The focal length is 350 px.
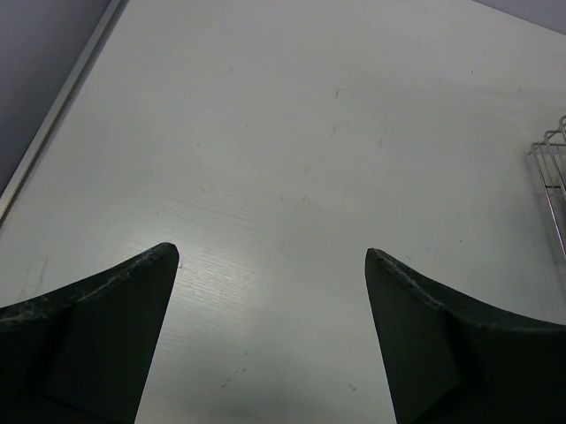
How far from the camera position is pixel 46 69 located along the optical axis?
1.317ft

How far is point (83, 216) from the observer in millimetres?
364

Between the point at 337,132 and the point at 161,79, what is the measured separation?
0.23m

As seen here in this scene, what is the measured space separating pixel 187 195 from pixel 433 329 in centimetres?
34.2

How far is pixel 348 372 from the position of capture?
365mm

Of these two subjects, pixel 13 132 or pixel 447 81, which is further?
pixel 447 81

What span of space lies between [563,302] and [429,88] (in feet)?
1.08

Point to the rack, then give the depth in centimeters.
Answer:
[550,177], 48.3 centimeters

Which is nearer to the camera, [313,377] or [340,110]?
[313,377]

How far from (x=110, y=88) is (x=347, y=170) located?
30.1 cm

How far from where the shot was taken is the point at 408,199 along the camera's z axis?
43.4 centimetres

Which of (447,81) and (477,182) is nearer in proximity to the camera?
(477,182)

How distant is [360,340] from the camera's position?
37.7 cm

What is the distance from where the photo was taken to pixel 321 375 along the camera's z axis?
0.36m

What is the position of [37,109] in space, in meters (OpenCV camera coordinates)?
(-0.285, -0.124, 0.399)

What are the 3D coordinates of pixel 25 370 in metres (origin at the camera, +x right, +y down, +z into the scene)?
(-0.048, 0.029, 0.064)

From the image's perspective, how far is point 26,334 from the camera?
0.06 m

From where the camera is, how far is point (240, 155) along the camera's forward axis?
413 millimetres
